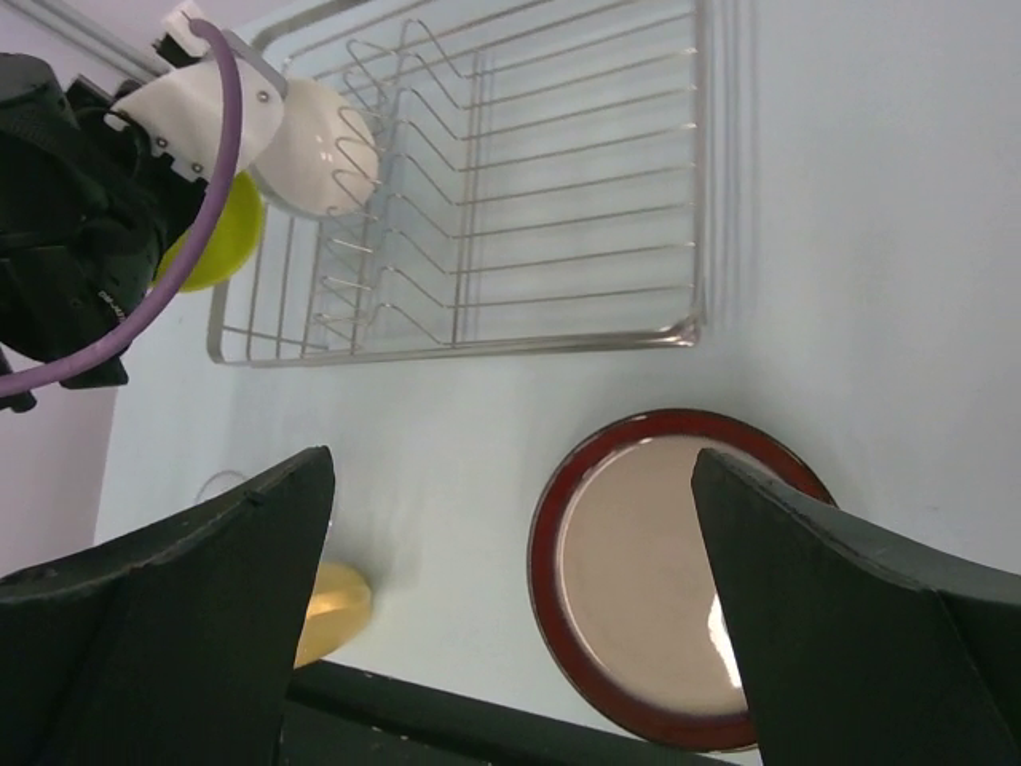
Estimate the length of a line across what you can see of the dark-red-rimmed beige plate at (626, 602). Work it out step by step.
Actual size ≈ 20.0 cm
Edge pixels: (615, 722), (712, 414)
Size in pixels = √((712 - 615)² + (722 - 414)²) = 323 px
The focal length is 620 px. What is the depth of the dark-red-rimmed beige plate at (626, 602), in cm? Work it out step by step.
Depth = focal length × actual size / size in pixels = 620 × 20.0 / 323 = 38.4 cm
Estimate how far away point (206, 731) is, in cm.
8.9
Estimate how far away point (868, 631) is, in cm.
7.5
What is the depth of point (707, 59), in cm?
46.6
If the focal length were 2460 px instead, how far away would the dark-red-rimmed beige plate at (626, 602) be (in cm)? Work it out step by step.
Depth = focal length × actual size / size in pixels = 2460 × 20.0 / 323 = 152.3 cm
